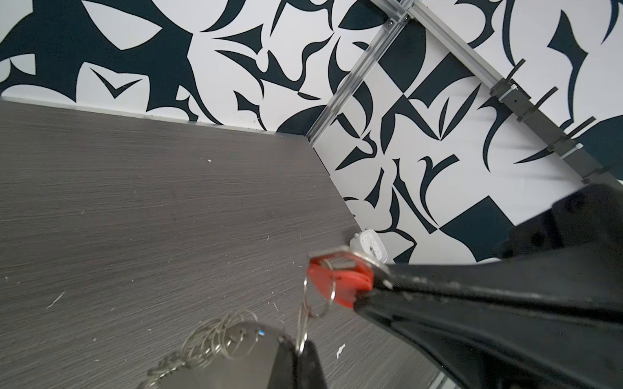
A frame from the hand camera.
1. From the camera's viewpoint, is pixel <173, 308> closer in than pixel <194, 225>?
Yes
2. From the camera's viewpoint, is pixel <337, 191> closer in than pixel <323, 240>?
No
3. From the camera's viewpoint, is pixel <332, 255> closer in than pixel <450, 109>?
Yes
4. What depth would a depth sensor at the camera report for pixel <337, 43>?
Looks like 74.5 cm.
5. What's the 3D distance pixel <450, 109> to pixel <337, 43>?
Looks like 33.0 cm.
